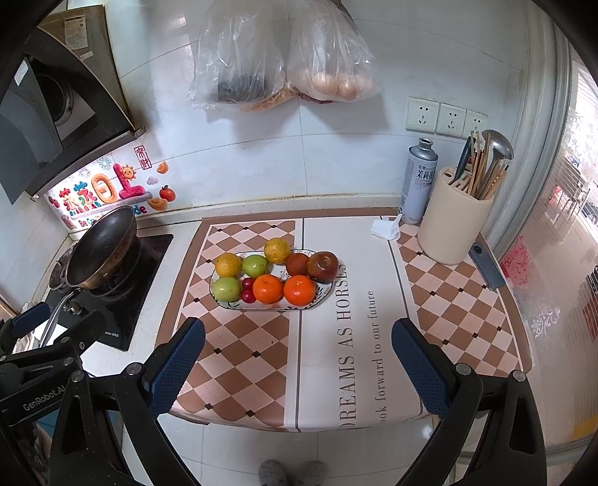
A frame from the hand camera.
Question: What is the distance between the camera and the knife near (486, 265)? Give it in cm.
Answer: 47.6 cm

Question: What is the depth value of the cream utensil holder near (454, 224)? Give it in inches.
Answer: 16.6 in

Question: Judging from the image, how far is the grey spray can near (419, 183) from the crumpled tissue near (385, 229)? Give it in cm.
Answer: 15.6 cm

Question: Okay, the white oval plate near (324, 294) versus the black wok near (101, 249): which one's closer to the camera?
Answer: The white oval plate

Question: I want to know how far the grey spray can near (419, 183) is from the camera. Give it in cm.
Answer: 50.9 cm

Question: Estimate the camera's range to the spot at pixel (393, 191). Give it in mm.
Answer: 632 mm

